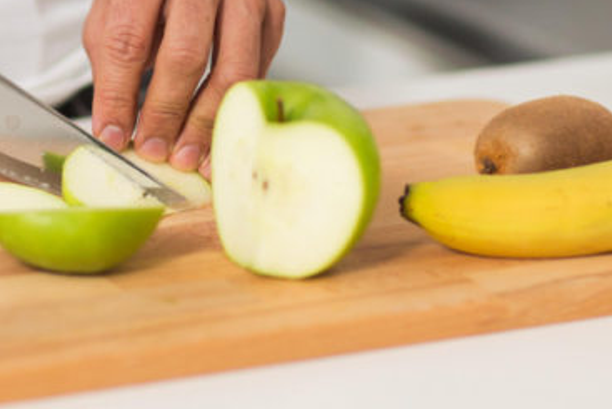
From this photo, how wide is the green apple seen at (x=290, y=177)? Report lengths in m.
That'd be about 0.076 meters.
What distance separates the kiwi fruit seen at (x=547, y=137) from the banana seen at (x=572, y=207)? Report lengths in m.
Around 0.064 meters.
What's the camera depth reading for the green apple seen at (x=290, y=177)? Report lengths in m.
It's 1.035 meters away.
